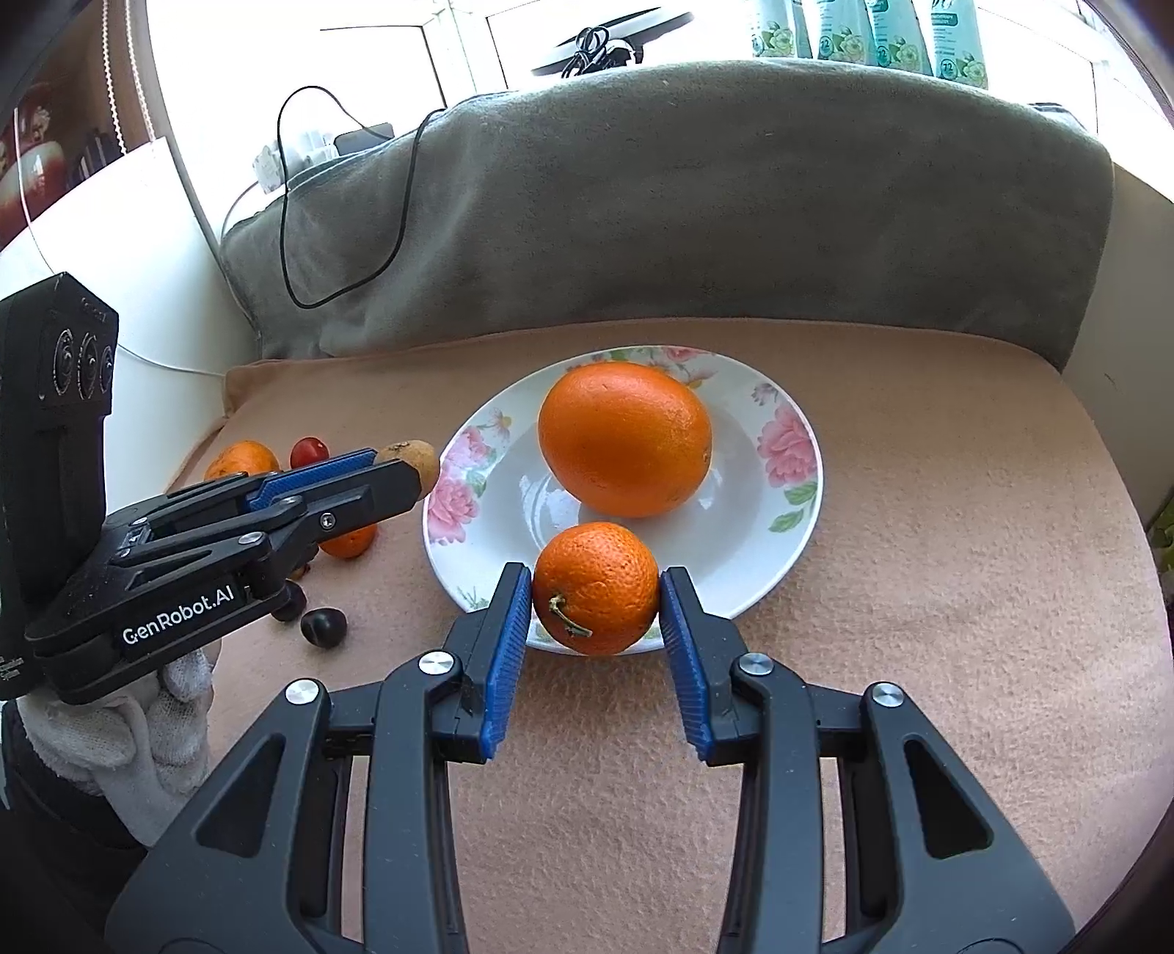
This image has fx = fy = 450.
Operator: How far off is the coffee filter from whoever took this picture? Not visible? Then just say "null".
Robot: null
Operator: Find the large orange and give the pixel. Not visible? Then just say "null".
Robot: x=625, y=437
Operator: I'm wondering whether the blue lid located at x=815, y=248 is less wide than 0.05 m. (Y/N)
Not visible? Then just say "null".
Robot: null
Operator: Give the pixel coordinates of a mandarin. Not visible? Then just say "null".
Robot: x=595, y=587
